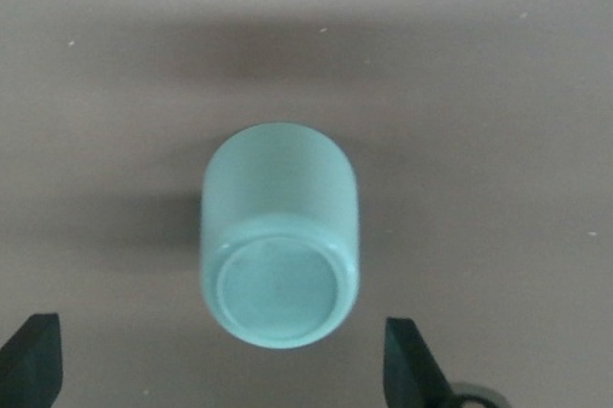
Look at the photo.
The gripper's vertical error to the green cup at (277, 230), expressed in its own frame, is 2.3 cm up.
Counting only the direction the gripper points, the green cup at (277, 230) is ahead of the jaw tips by 1 inch.
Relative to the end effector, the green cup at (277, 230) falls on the right.
